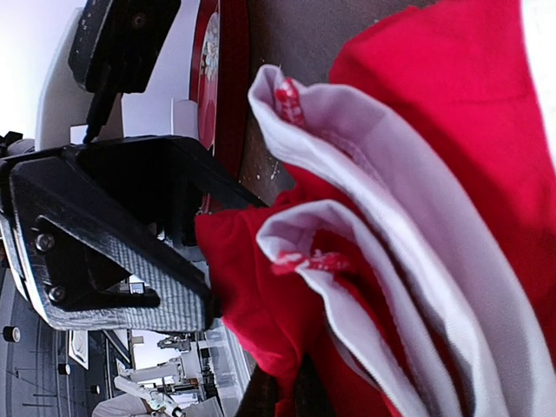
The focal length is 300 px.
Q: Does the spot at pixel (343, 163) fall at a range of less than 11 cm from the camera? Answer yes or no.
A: yes
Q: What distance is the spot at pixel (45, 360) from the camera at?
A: 294.1 cm
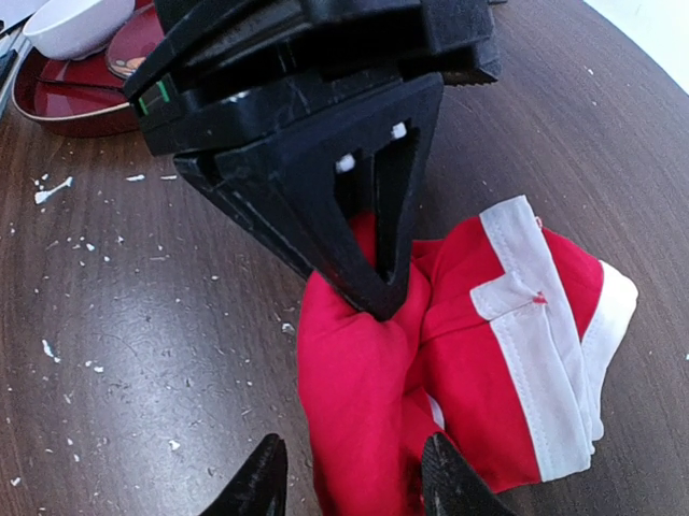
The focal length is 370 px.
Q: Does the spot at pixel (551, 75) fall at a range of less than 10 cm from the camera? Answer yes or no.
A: no
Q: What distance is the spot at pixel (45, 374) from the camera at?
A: 12.9 cm
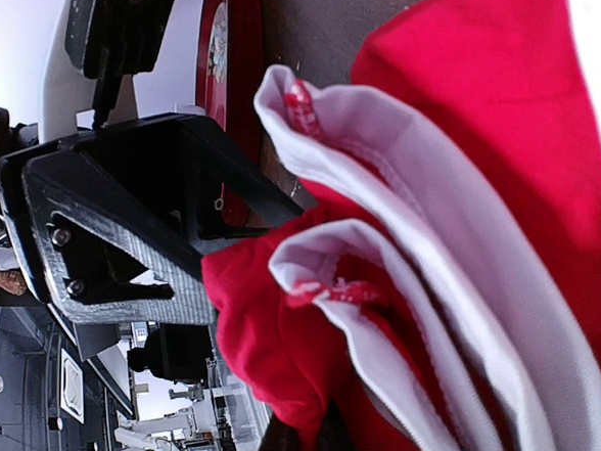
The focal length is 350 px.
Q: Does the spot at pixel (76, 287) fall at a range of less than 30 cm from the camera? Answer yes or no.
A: yes
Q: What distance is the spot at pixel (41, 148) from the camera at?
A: 11.3 cm
